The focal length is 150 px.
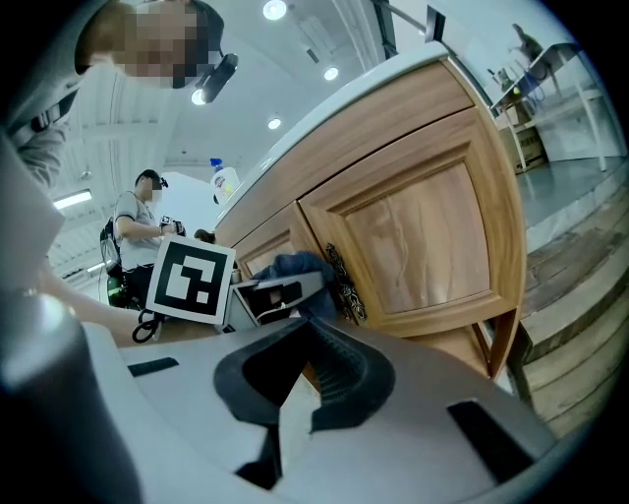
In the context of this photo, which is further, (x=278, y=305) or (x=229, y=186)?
(x=229, y=186)

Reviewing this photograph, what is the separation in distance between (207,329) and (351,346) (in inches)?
4.63

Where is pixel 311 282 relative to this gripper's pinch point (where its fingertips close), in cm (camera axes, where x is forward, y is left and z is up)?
(7.6, -0.6, 1.0)

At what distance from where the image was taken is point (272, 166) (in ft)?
0.737

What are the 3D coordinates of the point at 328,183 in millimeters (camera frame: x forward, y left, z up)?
(193, -23, 87)

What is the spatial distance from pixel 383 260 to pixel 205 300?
0.212 m

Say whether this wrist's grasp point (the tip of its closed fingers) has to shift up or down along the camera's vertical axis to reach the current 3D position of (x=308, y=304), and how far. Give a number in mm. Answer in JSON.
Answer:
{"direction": "down", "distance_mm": 26}

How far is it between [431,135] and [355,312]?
0.273 m

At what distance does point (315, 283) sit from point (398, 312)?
14.9cm

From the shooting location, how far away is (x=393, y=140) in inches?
5.47

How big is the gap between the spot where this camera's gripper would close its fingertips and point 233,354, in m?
0.062

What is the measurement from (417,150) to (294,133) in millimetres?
166

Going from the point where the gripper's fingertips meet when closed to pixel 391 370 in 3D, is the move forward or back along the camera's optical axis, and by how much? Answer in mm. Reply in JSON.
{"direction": "back", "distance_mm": 63}

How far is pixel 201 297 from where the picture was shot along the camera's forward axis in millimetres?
98

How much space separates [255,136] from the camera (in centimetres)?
422.3

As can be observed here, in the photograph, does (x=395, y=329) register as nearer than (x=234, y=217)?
Yes

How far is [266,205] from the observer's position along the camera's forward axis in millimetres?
257

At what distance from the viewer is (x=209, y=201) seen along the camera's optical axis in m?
3.498

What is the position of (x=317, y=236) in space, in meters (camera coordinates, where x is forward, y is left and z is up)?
(0.229, -0.010, 0.017)

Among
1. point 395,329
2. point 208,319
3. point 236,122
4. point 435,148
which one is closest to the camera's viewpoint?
point 208,319

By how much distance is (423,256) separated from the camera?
17.1cm

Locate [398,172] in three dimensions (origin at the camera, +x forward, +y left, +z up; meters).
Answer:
(0.149, -0.101, 0.087)

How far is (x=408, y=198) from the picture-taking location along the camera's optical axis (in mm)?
159

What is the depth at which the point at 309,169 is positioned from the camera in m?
0.200

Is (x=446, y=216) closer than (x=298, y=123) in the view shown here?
Yes

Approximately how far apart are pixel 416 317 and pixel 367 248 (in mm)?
138

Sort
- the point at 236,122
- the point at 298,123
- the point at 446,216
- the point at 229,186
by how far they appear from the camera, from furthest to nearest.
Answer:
the point at 236,122 → the point at 229,186 → the point at 298,123 → the point at 446,216
